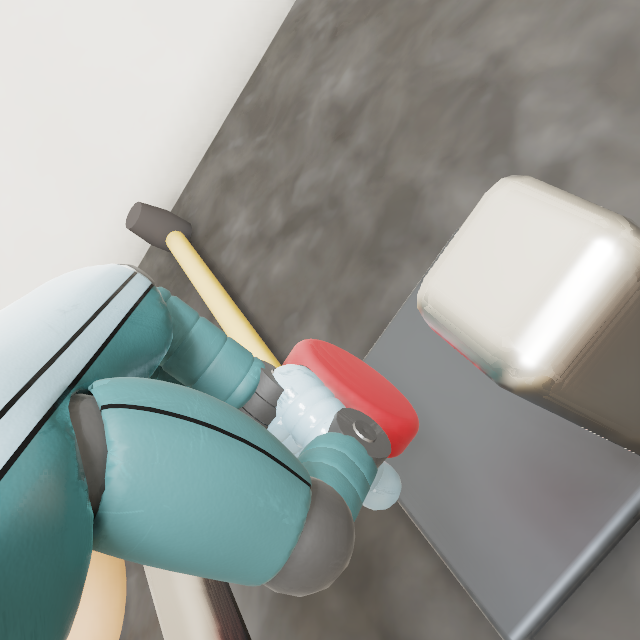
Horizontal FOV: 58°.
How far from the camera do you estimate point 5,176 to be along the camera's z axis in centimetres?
46.9

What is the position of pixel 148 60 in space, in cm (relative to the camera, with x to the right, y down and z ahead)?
(-14.1, -21.4, 47.5)

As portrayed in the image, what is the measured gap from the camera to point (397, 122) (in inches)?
13.12

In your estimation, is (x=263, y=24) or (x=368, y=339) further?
(x=263, y=24)

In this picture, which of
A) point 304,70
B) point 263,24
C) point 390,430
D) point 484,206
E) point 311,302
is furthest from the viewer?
point 263,24

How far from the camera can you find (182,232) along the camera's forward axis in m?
0.469

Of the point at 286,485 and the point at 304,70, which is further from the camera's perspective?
the point at 304,70

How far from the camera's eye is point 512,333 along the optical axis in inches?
2.98

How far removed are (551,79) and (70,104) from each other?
37.3 cm

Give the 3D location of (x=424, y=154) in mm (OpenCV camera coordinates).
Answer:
(56, -89, 308)

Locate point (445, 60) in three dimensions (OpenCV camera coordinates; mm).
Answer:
(70, -145, 321)

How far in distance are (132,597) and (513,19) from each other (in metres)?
0.402

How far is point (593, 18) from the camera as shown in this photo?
259mm

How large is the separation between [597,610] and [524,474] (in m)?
0.046

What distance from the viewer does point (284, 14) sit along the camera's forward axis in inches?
19.94

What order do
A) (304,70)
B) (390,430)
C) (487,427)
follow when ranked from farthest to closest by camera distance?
(304,70)
(487,427)
(390,430)

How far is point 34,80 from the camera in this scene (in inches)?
17.53

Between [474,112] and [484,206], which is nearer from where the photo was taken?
[484,206]

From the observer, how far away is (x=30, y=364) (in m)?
0.076

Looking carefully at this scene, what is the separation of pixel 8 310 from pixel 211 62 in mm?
465

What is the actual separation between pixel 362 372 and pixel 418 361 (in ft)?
0.266

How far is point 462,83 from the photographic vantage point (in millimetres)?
305

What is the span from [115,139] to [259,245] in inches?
7.70
